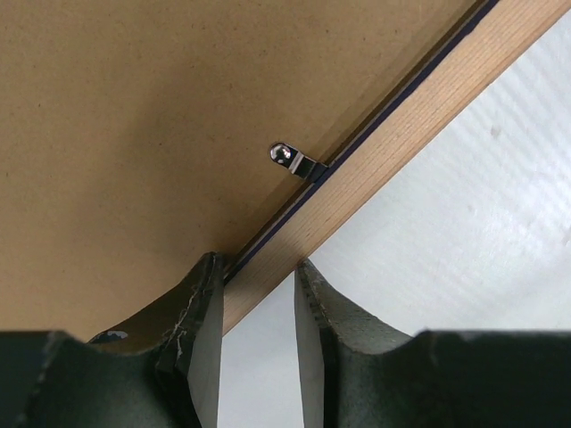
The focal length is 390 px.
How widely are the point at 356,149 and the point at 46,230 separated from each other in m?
0.127

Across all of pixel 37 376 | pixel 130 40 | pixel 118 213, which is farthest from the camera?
pixel 118 213

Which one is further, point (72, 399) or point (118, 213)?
point (118, 213)

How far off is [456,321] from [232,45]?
15.7 cm

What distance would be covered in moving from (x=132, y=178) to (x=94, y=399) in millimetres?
115

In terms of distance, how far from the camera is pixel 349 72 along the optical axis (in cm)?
12.3

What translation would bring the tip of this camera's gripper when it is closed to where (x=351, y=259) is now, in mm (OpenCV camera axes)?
(38, 2, 22)

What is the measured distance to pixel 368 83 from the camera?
124 millimetres

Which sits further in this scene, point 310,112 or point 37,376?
point 310,112

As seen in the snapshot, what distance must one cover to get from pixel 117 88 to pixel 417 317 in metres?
0.162

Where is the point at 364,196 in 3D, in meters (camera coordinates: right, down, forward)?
(0.028, -0.006, 0.136)

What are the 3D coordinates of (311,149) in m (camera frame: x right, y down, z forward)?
(0.009, -0.023, 0.135)

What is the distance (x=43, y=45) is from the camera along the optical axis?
116 mm

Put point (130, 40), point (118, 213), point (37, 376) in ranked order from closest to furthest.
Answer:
point (37, 376) < point (130, 40) < point (118, 213)

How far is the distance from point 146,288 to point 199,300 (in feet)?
0.276

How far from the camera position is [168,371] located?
0.051 m

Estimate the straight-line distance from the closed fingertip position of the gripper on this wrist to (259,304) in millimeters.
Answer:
39

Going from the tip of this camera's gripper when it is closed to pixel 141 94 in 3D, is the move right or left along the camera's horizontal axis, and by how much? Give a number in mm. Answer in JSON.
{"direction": "left", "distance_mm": 39}

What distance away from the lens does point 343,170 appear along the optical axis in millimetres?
132

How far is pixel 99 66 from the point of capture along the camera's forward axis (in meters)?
0.120

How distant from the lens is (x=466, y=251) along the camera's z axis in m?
0.164

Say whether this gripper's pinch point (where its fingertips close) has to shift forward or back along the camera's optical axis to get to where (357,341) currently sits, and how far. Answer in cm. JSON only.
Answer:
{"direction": "back", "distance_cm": 8.1}

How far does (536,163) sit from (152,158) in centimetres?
14.1

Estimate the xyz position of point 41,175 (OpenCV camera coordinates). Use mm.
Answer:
(-93, -15, 138)

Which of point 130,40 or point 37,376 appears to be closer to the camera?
point 37,376

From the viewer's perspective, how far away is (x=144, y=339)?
0.068 meters

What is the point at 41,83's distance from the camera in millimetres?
122
